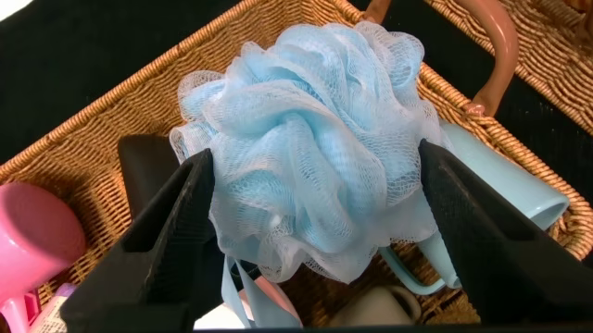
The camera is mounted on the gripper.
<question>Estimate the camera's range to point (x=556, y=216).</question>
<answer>156 millimetres</answer>
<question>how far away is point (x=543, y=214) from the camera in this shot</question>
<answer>155 millimetres</answer>
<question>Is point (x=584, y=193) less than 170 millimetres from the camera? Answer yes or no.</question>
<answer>No</answer>
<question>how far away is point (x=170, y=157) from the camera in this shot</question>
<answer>203 millimetres</answer>
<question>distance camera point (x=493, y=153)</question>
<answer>171 millimetres</answer>
